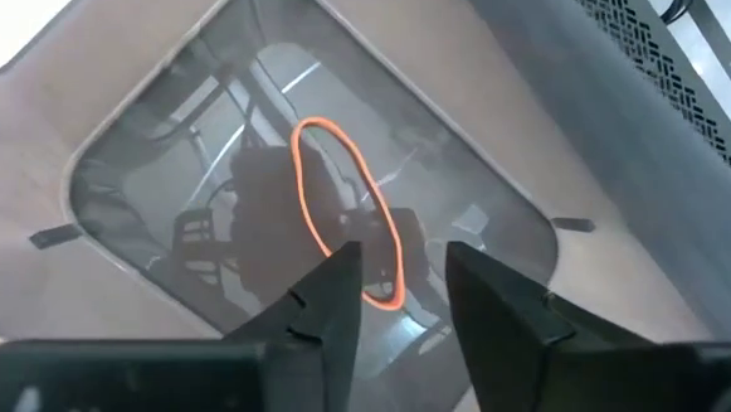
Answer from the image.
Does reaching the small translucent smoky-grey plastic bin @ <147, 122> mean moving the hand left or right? left
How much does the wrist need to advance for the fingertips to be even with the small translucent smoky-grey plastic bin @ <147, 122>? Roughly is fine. approximately 0.05 m
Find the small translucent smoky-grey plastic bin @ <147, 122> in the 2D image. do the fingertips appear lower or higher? lower
